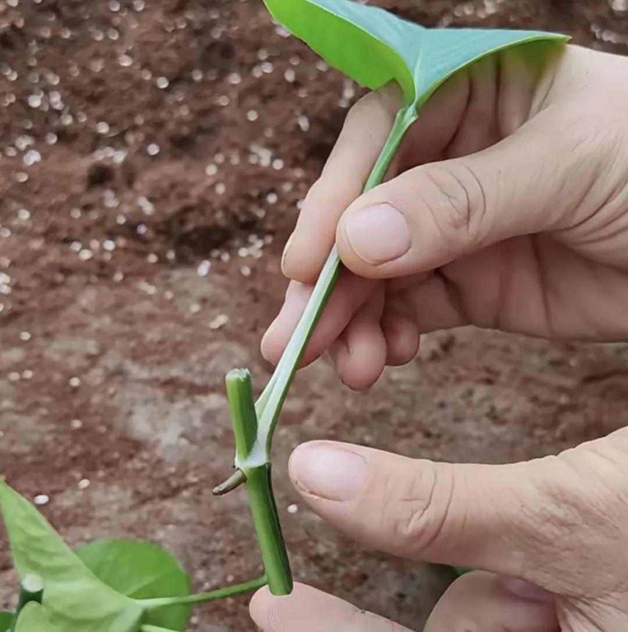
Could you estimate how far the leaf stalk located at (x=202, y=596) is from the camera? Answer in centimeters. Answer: About 30.5 centimeters
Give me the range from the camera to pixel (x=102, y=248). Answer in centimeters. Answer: About 42.5 centimeters
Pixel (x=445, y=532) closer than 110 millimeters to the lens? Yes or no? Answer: No
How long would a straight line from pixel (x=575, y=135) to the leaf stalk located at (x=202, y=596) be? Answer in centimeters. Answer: About 14.1 centimeters
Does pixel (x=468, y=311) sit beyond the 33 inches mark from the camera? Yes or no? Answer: No
